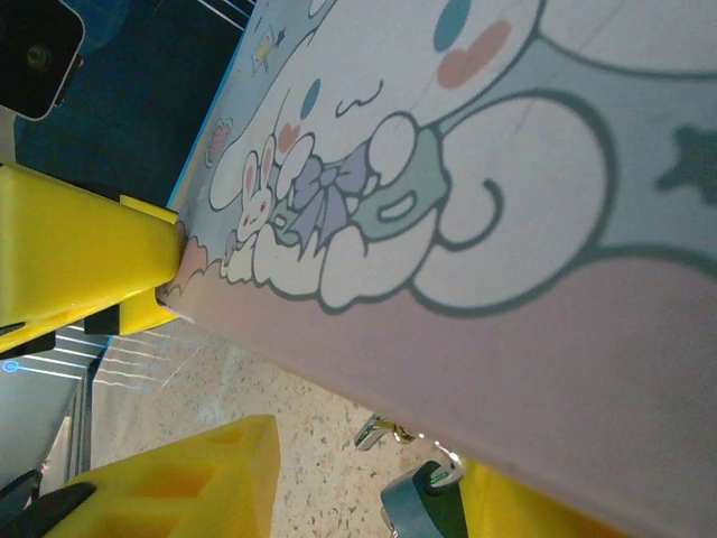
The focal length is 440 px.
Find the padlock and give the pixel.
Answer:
(425, 508)

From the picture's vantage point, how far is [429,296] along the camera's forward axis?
3.9 centimetres

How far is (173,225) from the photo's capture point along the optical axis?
4.53 inches

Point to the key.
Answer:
[383, 428]

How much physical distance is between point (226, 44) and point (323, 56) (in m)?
0.61

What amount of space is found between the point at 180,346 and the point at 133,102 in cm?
39.4

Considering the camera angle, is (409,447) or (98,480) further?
(409,447)

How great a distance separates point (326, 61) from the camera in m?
0.08

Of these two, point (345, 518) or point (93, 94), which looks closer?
point (345, 518)

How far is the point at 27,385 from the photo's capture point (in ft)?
1.96

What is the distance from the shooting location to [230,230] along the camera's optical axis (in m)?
0.09

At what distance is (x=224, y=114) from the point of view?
0.13 meters

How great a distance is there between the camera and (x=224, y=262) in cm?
8.6

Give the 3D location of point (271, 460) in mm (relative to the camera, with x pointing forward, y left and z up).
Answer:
(89, 18, -38)

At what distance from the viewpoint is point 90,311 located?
0.368 ft

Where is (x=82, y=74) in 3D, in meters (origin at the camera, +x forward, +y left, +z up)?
(0.527, 0.338, 0.242)

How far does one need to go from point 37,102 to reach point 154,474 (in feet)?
0.51

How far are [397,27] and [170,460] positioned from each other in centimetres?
7.6

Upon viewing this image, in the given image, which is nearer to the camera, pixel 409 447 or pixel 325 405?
pixel 409 447
